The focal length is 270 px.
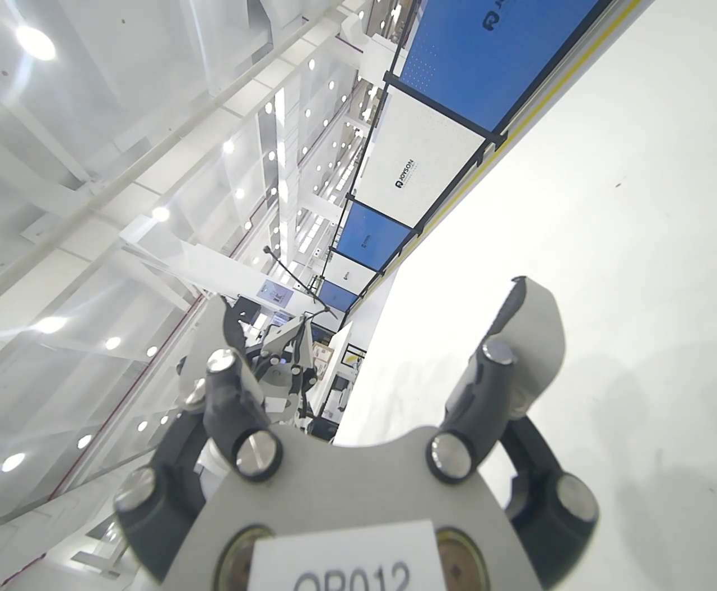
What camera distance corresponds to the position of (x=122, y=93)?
3442 millimetres

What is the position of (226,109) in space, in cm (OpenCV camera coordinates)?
(-247.1, -308.1, 448.9)

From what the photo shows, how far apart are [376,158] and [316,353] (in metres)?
2.047

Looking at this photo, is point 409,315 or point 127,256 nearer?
point 409,315

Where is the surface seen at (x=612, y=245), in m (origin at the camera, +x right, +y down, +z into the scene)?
(0.169, -0.024, 0.173)

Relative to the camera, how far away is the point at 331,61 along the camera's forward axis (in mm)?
6102

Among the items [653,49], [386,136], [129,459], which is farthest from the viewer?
[129,459]

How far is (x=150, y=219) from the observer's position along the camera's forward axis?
149.17 inches

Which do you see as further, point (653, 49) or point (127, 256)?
point (127, 256)

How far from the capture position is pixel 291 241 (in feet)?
21.194

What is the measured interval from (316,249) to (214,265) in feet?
8.248

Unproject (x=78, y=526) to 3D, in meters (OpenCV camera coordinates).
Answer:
(-4.748, 4.087, 4.011)

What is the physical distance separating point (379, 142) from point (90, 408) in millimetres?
6515

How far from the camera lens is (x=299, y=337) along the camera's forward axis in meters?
0.245

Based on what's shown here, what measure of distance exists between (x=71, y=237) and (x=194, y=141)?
2.285 metres

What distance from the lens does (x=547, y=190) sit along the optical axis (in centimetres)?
26.6

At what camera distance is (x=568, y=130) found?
28.0 cm

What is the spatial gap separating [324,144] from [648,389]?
23.825ft

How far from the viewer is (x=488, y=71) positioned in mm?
1760

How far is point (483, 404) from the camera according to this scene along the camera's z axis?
63 millimetres

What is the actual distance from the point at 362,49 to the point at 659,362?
26.039 feet

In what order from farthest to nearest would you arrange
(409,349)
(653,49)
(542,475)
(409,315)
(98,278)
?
(98,278)
(409,315)
(409,349)
(653,49)
(542,475)

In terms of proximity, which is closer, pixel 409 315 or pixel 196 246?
pixel 409 315
